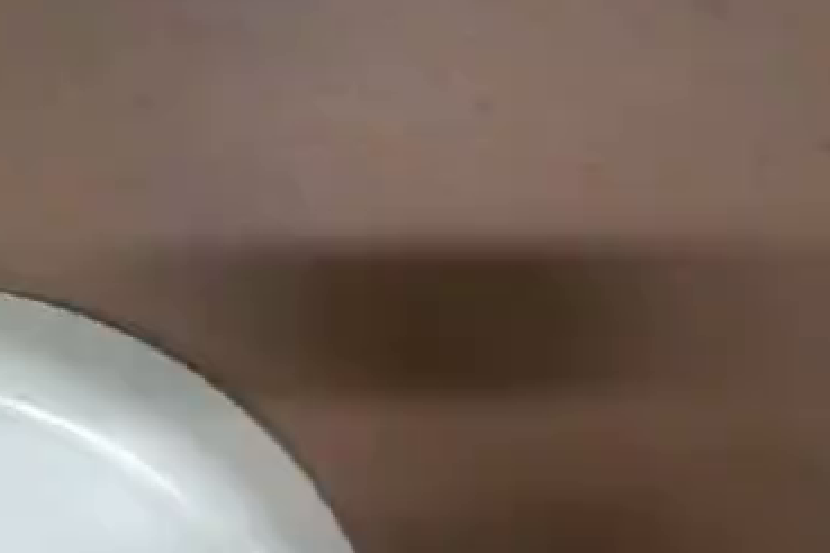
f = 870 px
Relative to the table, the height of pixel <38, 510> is 24 mm.
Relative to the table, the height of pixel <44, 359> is 17 mm.
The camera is 171 mm above the table.
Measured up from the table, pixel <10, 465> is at 24 mm.
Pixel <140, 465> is 23 mm above the table.
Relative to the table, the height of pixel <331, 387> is 0 mm.
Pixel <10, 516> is 24 mm above the table.
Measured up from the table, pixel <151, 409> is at 17 mm.
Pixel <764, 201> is 0 mm above the table.
